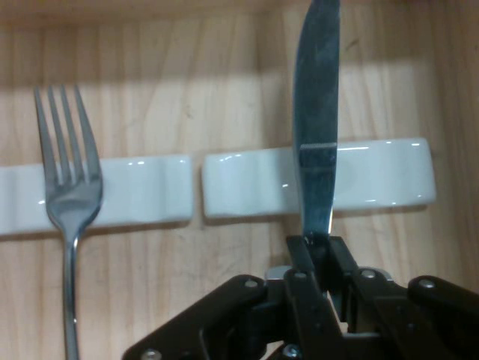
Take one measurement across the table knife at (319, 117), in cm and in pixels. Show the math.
Actual size ≈ 1.7 cm
Edges: (293, 117), (337, 118)
Size in pixels = sqrt((337 - 293)^2 + (118 - 117)^2) = 44 px
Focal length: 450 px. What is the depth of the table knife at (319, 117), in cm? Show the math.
Depth = focal length * actual size / size in pixels = 450 * 1.7 / 44 = 17.4 cm
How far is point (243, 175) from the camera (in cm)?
22.4
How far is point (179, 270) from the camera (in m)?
0.228
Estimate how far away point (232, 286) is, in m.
0.134
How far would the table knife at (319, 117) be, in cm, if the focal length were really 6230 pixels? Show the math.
Depth = focal length * actual size / size in pixels = 6230 * 1.7 / 44 = 240.7 cm
